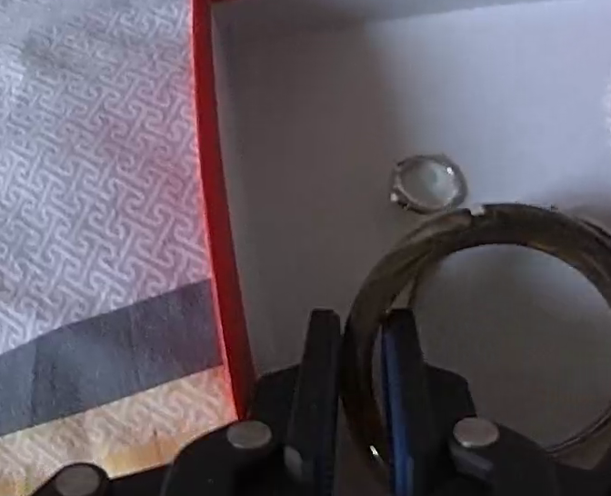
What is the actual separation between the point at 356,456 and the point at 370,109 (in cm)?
9.7

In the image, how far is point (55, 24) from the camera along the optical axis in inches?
7.32

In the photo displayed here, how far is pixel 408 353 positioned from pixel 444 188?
0.063 m

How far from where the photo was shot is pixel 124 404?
0.437 ft

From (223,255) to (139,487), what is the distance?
53 mm

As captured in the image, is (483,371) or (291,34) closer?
(483,371)

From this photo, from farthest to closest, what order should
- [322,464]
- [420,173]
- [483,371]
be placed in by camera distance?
[420,173]
[483,371]
[322,464]

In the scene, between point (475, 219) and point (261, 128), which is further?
point (261, 128)

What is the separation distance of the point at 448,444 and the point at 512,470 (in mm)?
12

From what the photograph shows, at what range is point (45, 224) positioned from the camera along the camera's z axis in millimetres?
154

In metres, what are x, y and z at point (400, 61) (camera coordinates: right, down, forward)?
(0.029, -0.058, 0.166)

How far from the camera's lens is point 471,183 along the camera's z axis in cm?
15.0

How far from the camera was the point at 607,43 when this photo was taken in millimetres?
163

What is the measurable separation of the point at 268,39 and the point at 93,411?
0.401 feet

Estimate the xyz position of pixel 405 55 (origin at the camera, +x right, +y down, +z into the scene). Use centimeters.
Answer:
(3.1, -6.0, 16.6)

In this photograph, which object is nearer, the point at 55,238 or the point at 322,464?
the point at 322,464

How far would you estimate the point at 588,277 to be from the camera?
130 millimetres

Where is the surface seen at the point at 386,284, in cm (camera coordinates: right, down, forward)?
(1.8, 0.9, 12.7)

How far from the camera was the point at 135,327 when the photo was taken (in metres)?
0.141

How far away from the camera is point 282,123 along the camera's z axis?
0.161 m

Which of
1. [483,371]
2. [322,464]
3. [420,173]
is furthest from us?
[420,173]

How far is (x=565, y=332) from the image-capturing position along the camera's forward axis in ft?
0.436

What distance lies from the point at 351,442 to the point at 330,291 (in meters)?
0.039
